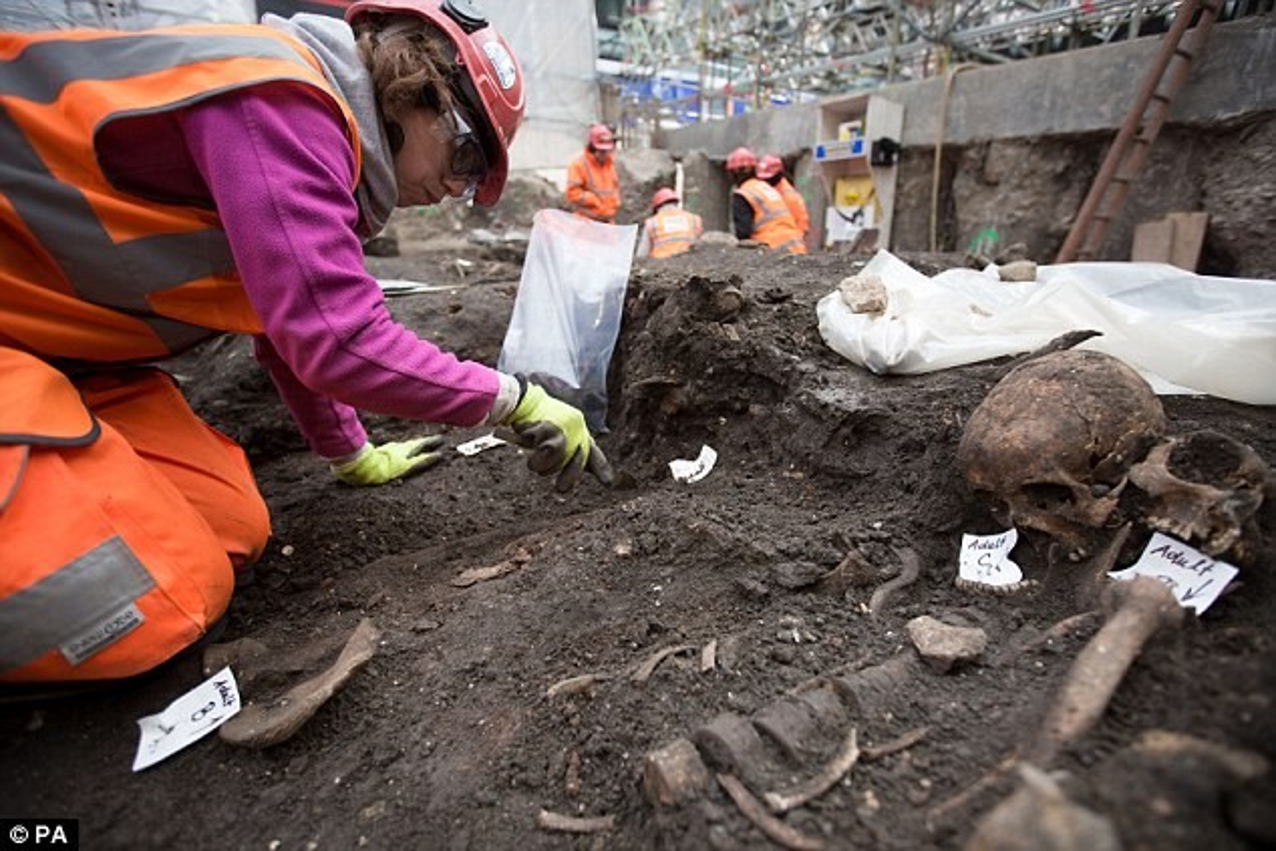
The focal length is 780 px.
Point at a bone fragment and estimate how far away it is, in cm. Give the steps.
Pixel: (1105, 660)
Edges: (1037, 763), (1160, 582)
Span in the image = √((1160 − 1037)² + (763 − 582)²) = 219 px
Physical span ≈ 15.1 cm
Depth = focal length × physical span / span in the image = 780 × 15.1 / 219 = 53.8 cm
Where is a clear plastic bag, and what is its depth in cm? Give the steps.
Pixel: (570, 308)
Edges: (562, 399), (578, 216)
Span in the image = √((578 − 562)² + (399 − 216)²) = 184 px
Physical span ≈ 34.7 cm
Depth = focal length × physical span / span in the image = 780 × 34.7 / 184 = 147.1 cm
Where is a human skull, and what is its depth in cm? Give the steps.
Pixel: (1061, 441)
Edges: (993, 497), (1140, 377)
Span in the image = √((1140 − 993)² + (497 − 377)²) = 190 px
Physical span ≈ 17.9 cm
Depth = focal length × physical span / span in the image = 780 × 17.9 / 190 = 73.5 cm
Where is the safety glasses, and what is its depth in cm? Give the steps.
Pixel: (465, 155)
Edges: (453, 107), (473, 194)
Span in the image = √((473 − 453)² + (194 − 107)²) = 89 px
Physical span ≈ 9.9 cm
Depth = focal length × physical span / span in the image = 780 × 9.9 / 89 = 86.8 cm
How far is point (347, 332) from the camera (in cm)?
72.7
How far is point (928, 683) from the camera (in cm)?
62.8
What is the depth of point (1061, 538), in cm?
73.6
